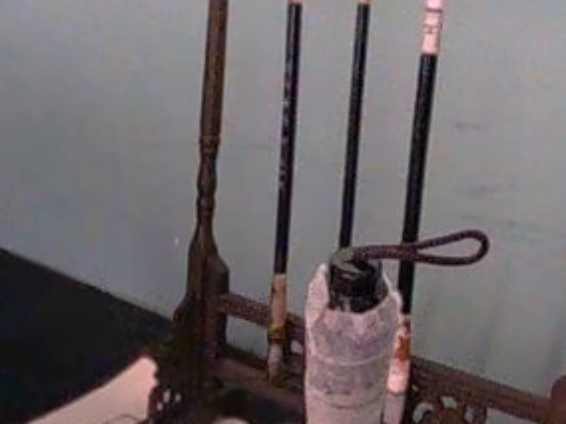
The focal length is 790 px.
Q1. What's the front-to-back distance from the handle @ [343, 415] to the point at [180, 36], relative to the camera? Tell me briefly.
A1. I'd say 21.8in.

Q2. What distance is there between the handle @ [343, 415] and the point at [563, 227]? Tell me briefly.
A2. Approximately 15.8in.

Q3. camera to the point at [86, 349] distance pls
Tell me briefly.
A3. 26.4in, roughly.

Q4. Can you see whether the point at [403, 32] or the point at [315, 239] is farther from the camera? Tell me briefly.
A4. Looks like the point at [315, 239].

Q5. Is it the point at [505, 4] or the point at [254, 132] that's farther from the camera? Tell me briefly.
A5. The point at [254, 132], by depth.

